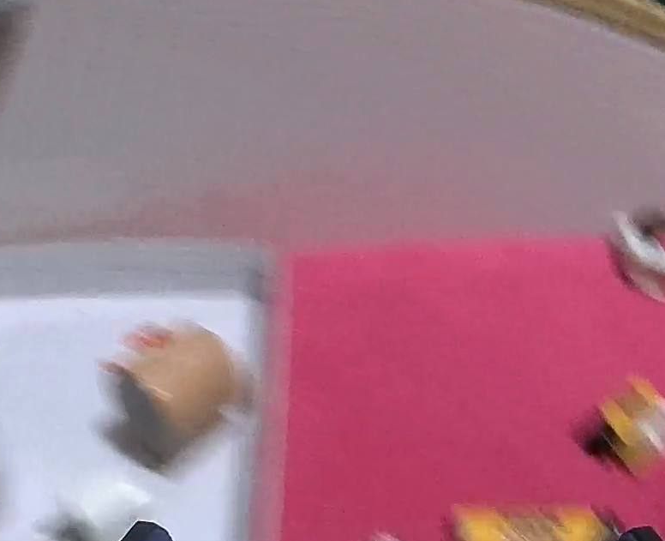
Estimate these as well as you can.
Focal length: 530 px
Question: distance from camera to pixel (363, 348)?
[A] 667 mm
[B] 1332 mm
[C] 167 mm
[D] 334 mm
Answer: D

Question: Tell me how far it is between pixel (183, 420) and pixel (82, 116).
[A] 1008 mm
[B] 508 mm
[C] 129 mm
[D] 256 mm
Answer: D

Question: Is pixel (84, 345) less than 400 mm away from where the picture was taken?
[A] No
[B] Yes
Answer: B

Question: Which is more close to camera, pixel (547, 18) or pixel (183, 420)?
[A] pixel (547, 18)
[B] pixel (183, 420)
Answer: B

Question: depth from camera for pixel (439, 27)
[A] 65 mm
[B] 406 mm
[C] 120 mm
[D] 220 mm
Answer: B

Question: Where along the depth axis is pixel (82, 116), counting from the camera?
[A] 352 mm
[B] 217 mm
Answer: A

Question: Can you tell how far pixel (6, 271) is from the camera?
[A] 202 mm
[B] 360 mm
[C] 640 mm
[D] 1138 mm
Answer: B

